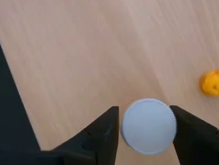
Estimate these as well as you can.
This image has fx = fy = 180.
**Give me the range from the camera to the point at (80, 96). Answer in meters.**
0.153 m.

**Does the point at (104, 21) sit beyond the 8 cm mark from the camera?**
Yep.

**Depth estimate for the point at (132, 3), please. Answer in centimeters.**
15.7 cm.

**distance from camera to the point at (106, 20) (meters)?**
0.157 m.

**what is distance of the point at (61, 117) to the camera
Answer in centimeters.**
15.3 cm.

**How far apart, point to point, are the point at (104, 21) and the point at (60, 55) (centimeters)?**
4.7 cm.

